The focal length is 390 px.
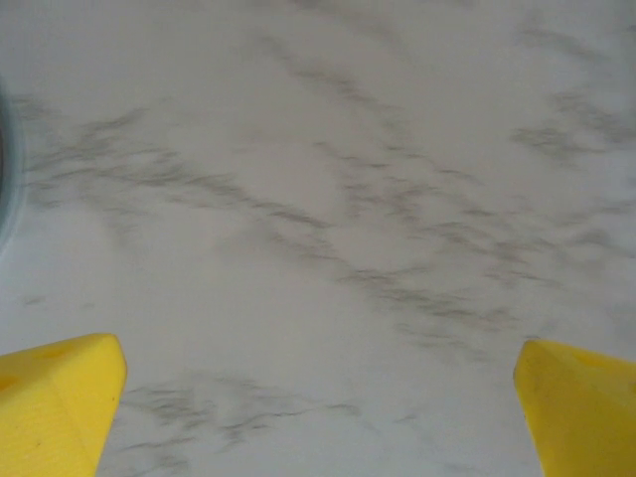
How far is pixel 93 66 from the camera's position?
221mm

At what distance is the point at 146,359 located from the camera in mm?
205

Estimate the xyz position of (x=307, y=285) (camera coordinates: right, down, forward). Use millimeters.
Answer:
(-5, 29, 233)

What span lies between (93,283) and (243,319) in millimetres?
81

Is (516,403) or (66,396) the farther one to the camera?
(516,403)

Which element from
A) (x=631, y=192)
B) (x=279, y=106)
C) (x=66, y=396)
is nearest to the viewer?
(x=66, y=396)

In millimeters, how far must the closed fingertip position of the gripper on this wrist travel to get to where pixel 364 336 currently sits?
148

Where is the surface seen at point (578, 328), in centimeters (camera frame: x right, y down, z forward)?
(19.0, 6.6, 27.9)

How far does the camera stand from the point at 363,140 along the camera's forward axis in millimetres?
258

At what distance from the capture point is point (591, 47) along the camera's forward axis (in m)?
0.33

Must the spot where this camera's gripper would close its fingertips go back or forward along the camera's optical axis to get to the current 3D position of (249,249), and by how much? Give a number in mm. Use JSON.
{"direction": "forward", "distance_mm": 133}

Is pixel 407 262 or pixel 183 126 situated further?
pixel 407 262

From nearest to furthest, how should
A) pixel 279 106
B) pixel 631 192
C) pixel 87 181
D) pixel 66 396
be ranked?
pixel 66 396 → pixel 87 181 → pixel 279 106 → pixel 631 192

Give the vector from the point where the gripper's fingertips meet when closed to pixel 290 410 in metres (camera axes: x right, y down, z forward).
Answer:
(-0.016, 0.069, 0.124)

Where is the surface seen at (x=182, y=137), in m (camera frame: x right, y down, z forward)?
(-0.079, -0.058, 0.228)

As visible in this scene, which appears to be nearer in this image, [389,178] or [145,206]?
[145,206]

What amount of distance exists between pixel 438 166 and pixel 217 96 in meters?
0.15

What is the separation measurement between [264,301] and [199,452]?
86mm

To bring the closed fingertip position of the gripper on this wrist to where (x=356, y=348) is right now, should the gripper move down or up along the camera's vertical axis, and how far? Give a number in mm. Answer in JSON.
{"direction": "down", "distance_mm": 38}

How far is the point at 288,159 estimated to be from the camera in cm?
24.3

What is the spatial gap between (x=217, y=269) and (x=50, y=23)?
0.17 metres

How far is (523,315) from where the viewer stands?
268 millimetres

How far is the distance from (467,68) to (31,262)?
0.31 metres

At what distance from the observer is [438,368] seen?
0.25 metres

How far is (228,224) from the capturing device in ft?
0.74

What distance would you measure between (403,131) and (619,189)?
0.629ft

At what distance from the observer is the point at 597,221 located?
0.30 metres
